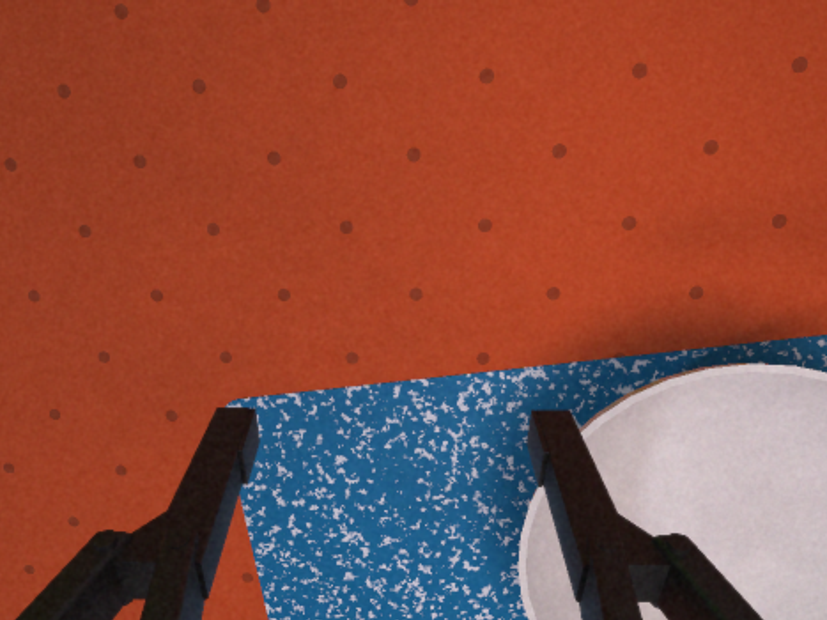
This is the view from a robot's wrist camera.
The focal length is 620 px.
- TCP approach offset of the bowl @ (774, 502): 5.9 centimetres
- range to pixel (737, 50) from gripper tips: 19.2 centimetres
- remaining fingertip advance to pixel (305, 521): 7.4 centimetres
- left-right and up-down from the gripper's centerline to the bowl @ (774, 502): 16.6 centimetres right and 9.2 centimetres down
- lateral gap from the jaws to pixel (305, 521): 4.3 centimetres left
